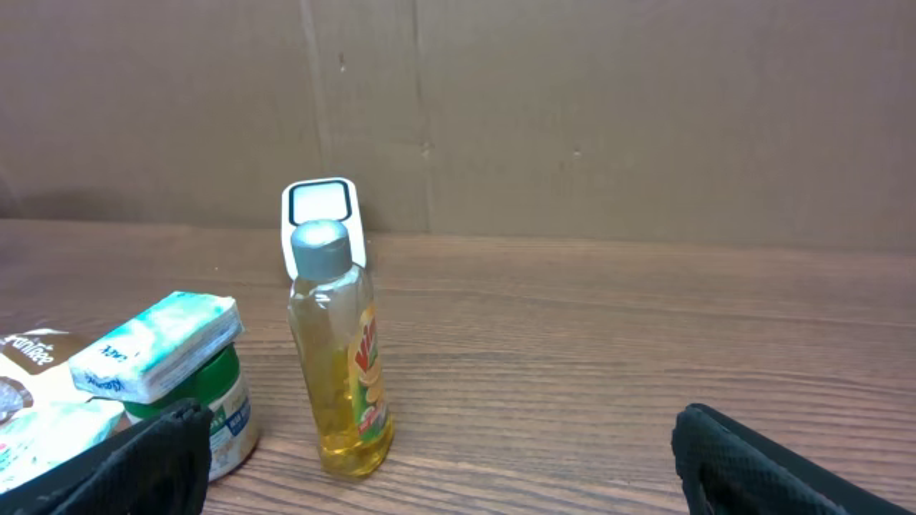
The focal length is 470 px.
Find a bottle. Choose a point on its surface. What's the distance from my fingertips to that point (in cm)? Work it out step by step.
Where the fingertips would meet: pixel (452, 425), depth ≈ 9.5 cm
Bottle: pixel (332, 306), depth ≈ 25.1 cm
Ahead = object depth - fingertip depth = 25.1 - 9.5 = 15.6 cm
Right of the fingertips ≈ -6.5 cm
Down from the fingertips ≈ -0.7 cm
Total distance = √(ahead² + right² + down²) = √(15.6² + (-6.5)² + (-0.7)²) = 16.9 cm
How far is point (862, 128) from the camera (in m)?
0.496
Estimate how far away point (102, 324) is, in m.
0.477
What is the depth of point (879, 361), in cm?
37.5
